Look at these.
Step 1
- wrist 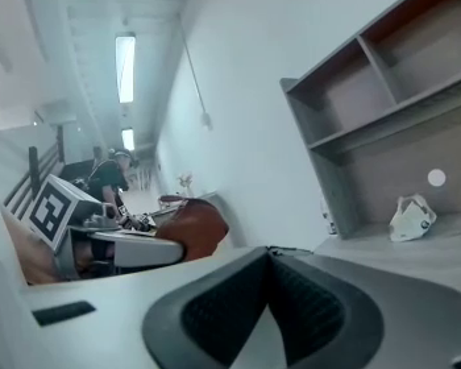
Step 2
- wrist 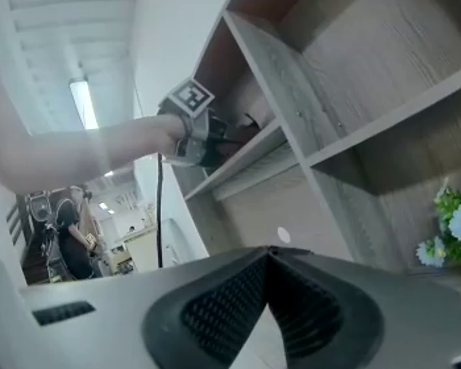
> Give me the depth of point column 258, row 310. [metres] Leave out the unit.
0.10
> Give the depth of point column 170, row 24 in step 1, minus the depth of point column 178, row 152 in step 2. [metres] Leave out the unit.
1.44
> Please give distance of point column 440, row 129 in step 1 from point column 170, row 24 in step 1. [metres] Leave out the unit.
2.54
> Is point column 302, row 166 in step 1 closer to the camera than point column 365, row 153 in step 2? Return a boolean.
False
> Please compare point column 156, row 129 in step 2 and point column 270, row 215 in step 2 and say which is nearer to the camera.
point column 156, row 129 in step 2
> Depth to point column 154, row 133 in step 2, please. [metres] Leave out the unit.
0.33
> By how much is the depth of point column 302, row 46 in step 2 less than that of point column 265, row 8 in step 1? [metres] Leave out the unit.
0.43
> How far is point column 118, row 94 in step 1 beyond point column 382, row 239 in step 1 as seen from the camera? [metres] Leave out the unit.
1.84
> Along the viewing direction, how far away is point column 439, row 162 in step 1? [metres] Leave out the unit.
0.36
